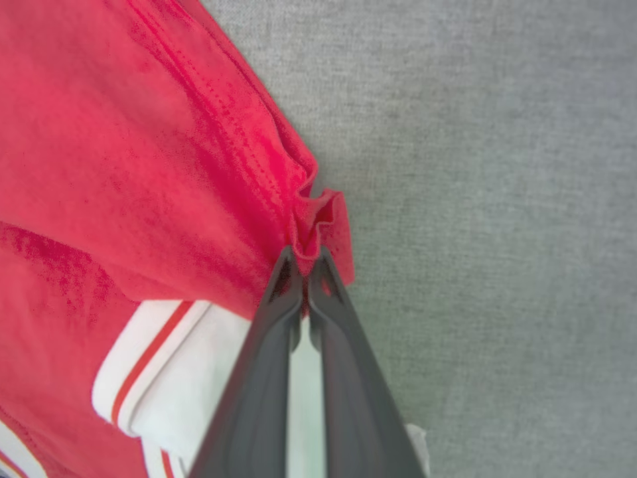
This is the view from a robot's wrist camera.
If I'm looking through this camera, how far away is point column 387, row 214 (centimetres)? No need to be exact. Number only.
12
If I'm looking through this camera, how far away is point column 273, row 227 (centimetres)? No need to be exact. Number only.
11
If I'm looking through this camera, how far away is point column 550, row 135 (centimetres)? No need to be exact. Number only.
11
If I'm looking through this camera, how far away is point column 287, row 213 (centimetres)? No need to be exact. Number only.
11
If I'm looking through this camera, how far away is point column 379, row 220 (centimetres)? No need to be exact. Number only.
12
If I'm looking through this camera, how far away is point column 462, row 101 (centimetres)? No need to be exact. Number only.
11
